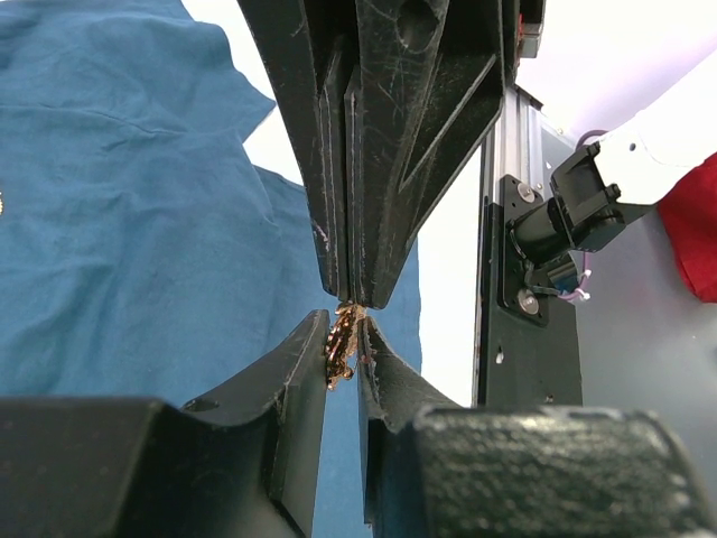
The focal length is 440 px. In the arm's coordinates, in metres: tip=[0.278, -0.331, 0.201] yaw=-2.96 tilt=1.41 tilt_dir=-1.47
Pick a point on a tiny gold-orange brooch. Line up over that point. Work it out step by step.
Tiny gold-orange brooch: pixel (342, 342)
Going straight down, the gripper lands at: (341, 324)
Error right in the picture ≈ -0.004 m
Error up in the picture ≈ -0.010 m
Picture right, in the arm's axes = (cos(yaw), sin(yaw)) = (cos(-2.96), sin(-2.96)) = (-0.984, -0.181)
Picture up, in the arm's axes = (-sin(yaw), cos(yaw)) = (0.181, -0.984)
Move = error right × picture right + error up × picture up = -0.004 × (-0.984, -0.181) + (-0.010) × (0.181, -0.984) = (0.002, 0.011) m
New position = tip + move = (0.278, -0.331) + (0.002, 0.011) = (0.280, -0.320) m
Distance to move = √(0.002² + 0.011²) = 0.011 m
Lined up before the move (within 0.02 m)? 0.011 < 0.02, so yes
